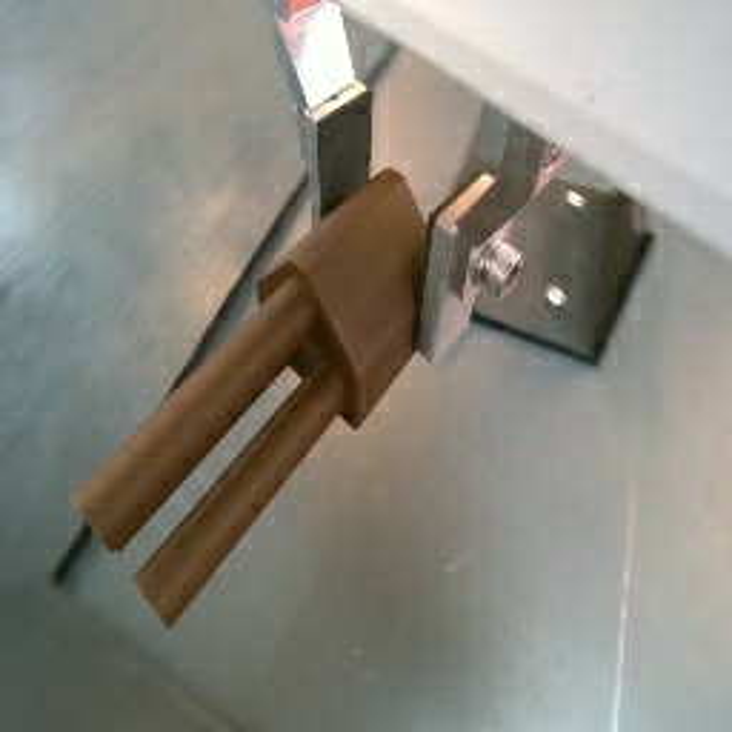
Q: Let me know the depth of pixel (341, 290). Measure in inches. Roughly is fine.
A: I'd say 5 inches.
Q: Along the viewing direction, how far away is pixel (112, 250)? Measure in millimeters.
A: Estimated at 253 millimeters.
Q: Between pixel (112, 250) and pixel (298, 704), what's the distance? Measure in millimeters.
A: I'd say 205 millimeters.
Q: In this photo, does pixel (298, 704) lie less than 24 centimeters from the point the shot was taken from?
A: Yep
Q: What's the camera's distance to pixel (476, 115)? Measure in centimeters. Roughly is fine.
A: About 39 centimeters.
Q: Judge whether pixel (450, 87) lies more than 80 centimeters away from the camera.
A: Nope
